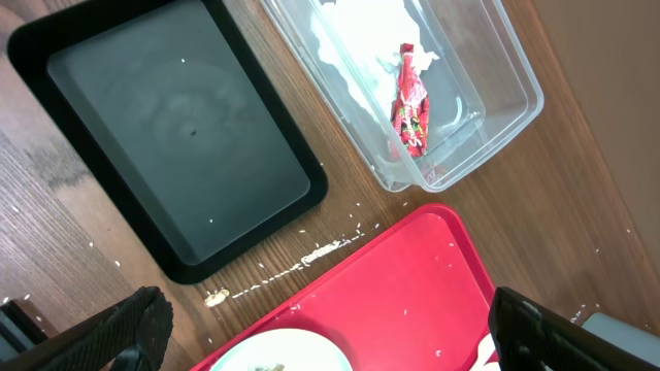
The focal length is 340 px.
Q1. Does the gripper move away from the red tray at <397, 304> when it travels right? Return a boolean.
A1. False

Q2. In this image, would the black tray at <166, 108> be right or left of the red tray at <397, 304>?
A2. Left

Q3. would the gripper's fingertips end up short of the red tray at <397, 304> after going 10 cm forward? Return a boolean.
A3. True

Q4. The red tray at <397, 304> won't move. To reach it, does the black tray at <166, 108> go up or down in the image?
A4. Down

